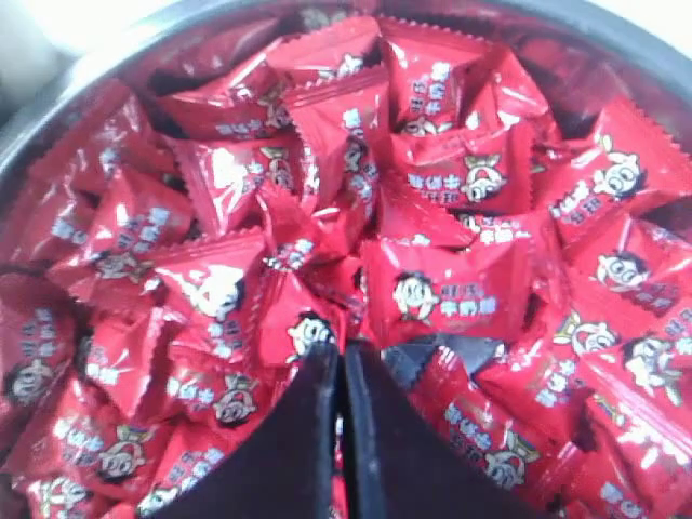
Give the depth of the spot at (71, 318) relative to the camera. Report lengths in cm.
15.6
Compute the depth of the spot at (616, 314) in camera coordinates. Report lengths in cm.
13.8
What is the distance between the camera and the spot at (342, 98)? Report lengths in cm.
14.2
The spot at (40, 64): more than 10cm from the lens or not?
yes
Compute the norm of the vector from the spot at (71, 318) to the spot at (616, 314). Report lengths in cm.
15.0
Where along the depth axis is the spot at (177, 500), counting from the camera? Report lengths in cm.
6.2
